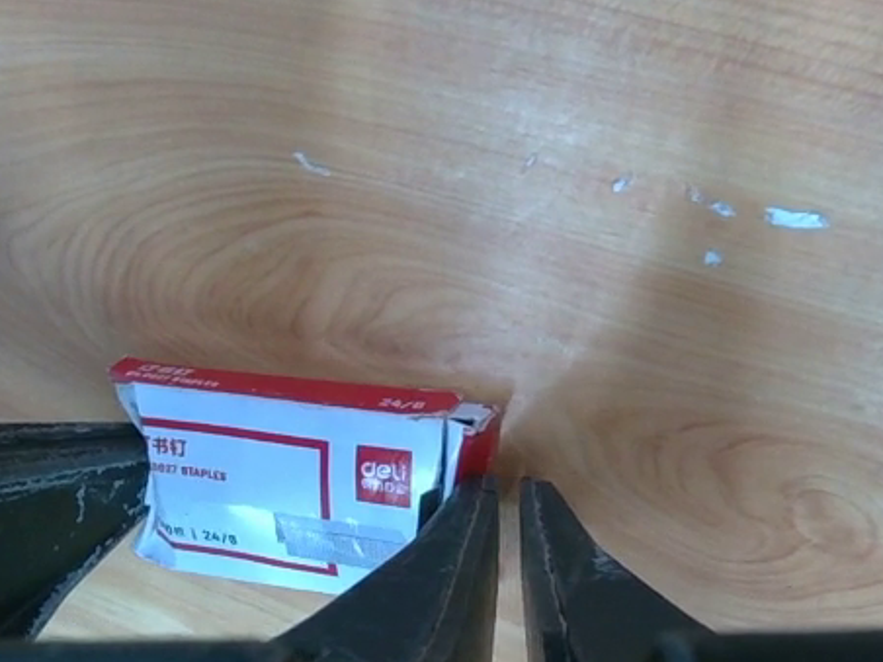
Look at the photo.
Is the box at (309, 467) leftward or rightward of the gripper?
Left!
